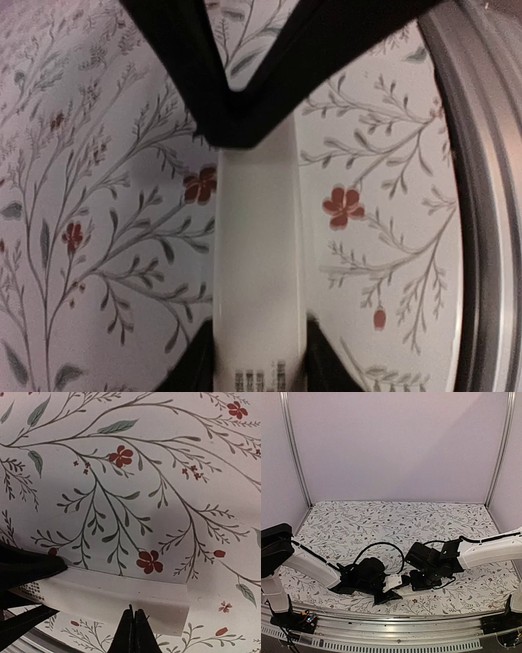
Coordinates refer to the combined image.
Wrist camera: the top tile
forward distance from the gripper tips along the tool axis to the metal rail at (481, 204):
1.4 in
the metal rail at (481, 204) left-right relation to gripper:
Right
